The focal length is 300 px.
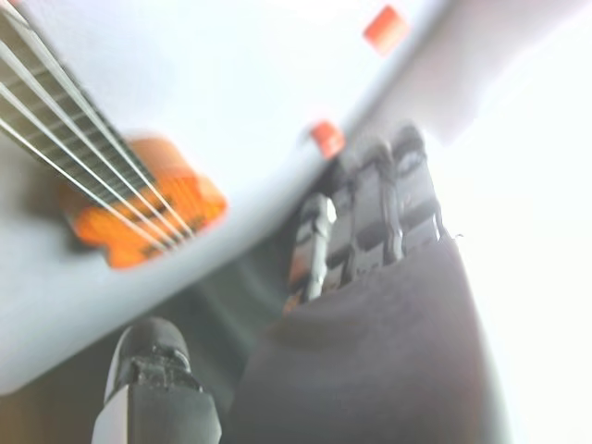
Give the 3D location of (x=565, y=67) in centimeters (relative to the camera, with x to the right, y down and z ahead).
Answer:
(22.2, -14.3, 25.8)

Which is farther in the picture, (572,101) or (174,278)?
(174,278)

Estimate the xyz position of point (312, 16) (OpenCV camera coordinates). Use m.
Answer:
(-0.001, -0.130, 0.181)

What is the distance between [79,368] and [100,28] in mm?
623

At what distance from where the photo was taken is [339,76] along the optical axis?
0.874 feet

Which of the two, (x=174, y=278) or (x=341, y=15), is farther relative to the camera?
(x=174, y=278)

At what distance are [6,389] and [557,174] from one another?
32.50 inches

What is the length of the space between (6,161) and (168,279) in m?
0.395

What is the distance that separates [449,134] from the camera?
1.151ft

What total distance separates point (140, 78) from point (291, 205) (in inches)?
18.26

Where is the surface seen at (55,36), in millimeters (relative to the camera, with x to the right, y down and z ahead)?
(-95, -72, 107)

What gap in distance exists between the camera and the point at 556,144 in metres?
0.314

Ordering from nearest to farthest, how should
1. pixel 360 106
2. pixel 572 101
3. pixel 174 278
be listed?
1. pixel 572 101
2. pixel 360 106
3. pixel 174 278

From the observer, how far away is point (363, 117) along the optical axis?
408 millimetres

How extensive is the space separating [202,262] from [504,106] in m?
0.501

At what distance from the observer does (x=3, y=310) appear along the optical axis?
0.824 feet

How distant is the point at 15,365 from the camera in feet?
1.266

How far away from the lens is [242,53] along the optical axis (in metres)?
0.173

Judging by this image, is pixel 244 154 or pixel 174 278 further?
pixel 174 278

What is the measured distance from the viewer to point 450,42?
11.76 inches

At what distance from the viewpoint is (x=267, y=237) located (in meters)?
0.739

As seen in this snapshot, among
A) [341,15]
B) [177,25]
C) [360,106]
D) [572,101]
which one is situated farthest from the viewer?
[360,106]

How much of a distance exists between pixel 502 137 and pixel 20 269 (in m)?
0.464
